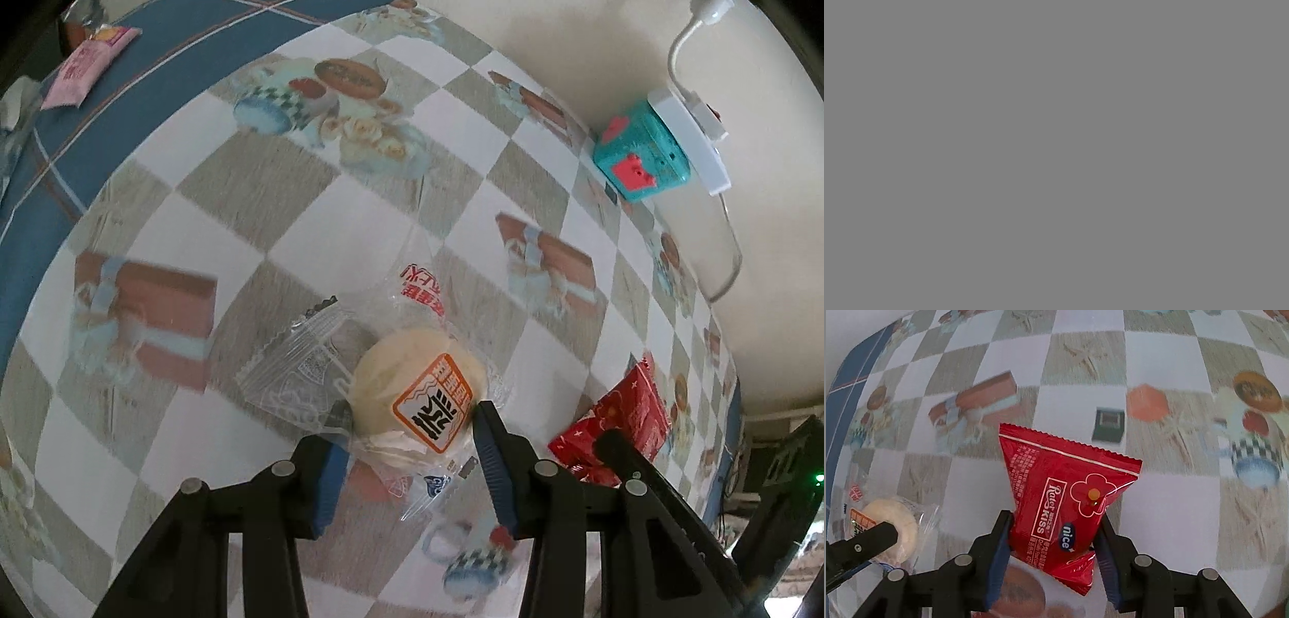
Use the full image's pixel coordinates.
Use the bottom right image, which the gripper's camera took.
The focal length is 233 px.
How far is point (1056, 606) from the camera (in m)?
0.124
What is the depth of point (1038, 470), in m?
0.108
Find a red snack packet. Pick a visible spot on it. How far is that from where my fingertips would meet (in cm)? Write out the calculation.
Where the fingertips would meet: pixel (1051, 519), depth ≈ 12.9 cm
Red snack packet: pixel (1065, 495), depth ≈ 10.0 cm
Ahead = object depth - fingertip depth = 10.0 - 12.9 = -2.9 cm
Right of the fingertips ≈ 0.6 cm
Down from the fingertips ≈ -1.9 cm
Distance = √(ahead² + right² + down²) = √((-2.9)² + 0.6² + (-1.9)²) = 3.5 cm
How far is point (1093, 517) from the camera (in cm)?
9.5
